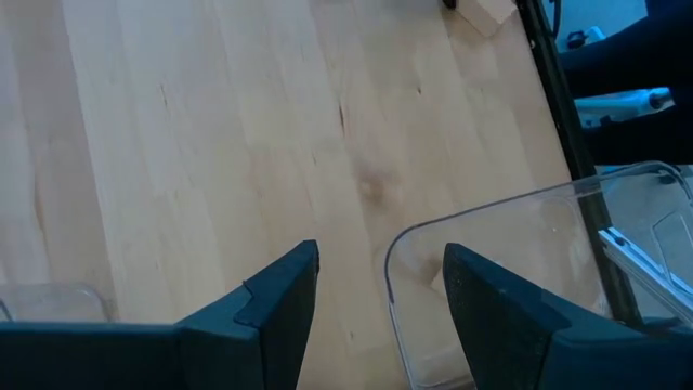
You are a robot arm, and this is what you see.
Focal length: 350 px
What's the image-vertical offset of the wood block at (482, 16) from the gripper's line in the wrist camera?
Up: 0.113m

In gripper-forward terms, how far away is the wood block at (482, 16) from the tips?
Around 0.330m

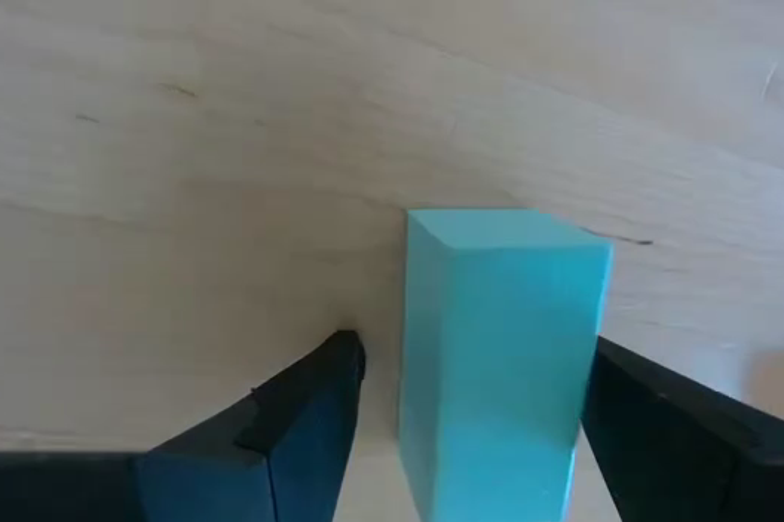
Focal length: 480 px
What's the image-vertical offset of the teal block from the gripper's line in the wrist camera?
Up: 0.029m

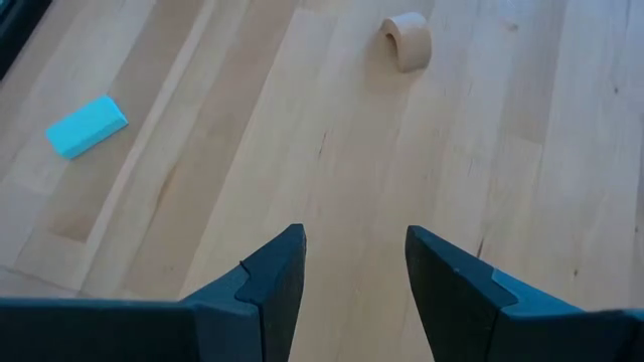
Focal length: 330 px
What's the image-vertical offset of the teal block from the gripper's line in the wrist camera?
Up: 0.006m

